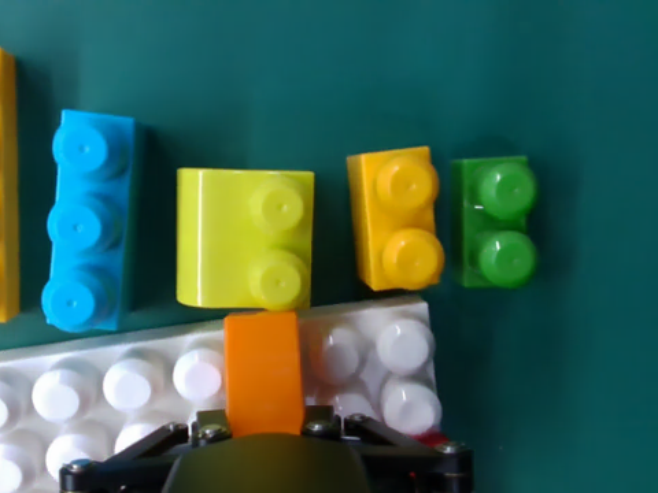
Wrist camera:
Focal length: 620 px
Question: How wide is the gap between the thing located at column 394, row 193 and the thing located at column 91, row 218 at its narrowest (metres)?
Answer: 0.096 m.

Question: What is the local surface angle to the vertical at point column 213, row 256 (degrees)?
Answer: 81°.

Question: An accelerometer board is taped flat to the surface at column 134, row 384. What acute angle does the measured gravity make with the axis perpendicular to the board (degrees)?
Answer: 8°.

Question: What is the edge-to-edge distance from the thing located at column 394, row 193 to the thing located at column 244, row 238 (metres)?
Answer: 0.022 m.

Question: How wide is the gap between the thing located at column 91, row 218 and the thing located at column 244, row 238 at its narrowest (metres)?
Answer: 0.017 m.

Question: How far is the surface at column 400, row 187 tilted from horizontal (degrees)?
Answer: 2°.

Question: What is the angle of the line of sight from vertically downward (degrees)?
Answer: 10°.

